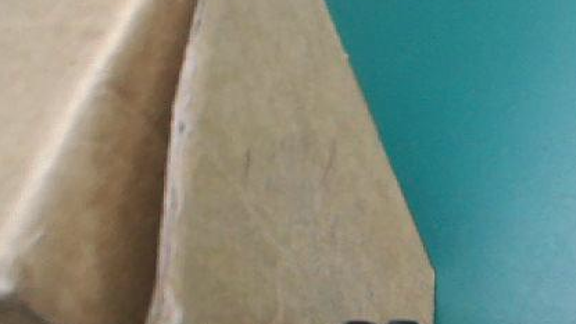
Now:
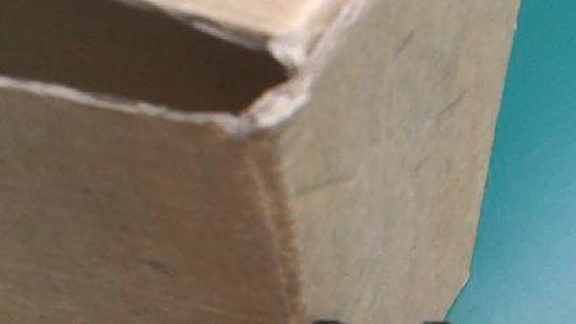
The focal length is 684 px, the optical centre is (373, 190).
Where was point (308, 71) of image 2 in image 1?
moved
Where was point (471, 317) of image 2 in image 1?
[445, 315]
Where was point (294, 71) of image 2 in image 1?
moved
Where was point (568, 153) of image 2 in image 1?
[492, 118]
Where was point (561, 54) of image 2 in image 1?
[458, 19]
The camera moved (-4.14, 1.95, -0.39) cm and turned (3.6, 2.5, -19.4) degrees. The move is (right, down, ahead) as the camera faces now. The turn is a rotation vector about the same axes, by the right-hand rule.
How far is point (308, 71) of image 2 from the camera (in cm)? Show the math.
Match in image 1: it moved, so can't triangulate
Depth by eye: about 8.2 cm
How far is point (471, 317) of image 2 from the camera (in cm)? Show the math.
Match in image 1: (445, 315)
Lens distortion: small
Without the rotation = (445, 315) rotated by (-3.6, -2.5, 19.4) degrees = (363, 371)
Parallax in x = 363 - 471 = -108 px
Pixels from centre = 363 - 373 = -10 px
Depth = (focal length * move right - pixels from centre * move ahead) / parallax = (684 * (-4.14) - (-10) * (-0.39)) / (-108) = (-2831.76 - 3.9) / (-108) = -2835.66 / (-108) = 26.3 cm
